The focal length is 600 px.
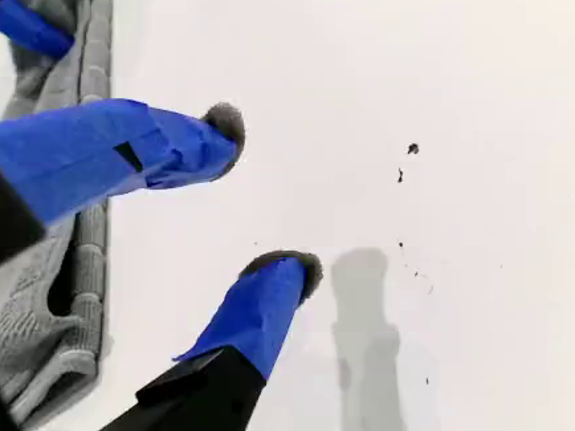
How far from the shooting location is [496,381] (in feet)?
0.42

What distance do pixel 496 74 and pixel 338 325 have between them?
8.1cm

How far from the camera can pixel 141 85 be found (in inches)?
13.08

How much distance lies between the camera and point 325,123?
0.667ft

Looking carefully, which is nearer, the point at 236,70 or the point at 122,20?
the point at 236,70

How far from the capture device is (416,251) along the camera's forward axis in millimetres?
156

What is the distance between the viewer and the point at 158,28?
34.3 cm

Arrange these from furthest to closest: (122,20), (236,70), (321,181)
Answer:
(122,20), (236,70), (321,181)

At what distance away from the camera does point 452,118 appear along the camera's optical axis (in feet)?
0.53

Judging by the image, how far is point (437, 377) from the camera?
0.459 feet

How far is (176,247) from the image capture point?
0.25 meters

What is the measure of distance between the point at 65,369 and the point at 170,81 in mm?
143

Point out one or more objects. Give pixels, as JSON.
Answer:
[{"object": "towel", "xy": [57, 283]}]

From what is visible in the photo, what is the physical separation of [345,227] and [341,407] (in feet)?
0.17

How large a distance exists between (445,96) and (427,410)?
3.35 inches

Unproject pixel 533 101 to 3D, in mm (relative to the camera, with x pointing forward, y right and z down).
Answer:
(144, 61, -28)

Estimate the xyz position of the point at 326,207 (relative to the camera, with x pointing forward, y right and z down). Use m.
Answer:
(0.189, 0.012, -0.003)

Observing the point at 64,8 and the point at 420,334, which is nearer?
the point at 420,334
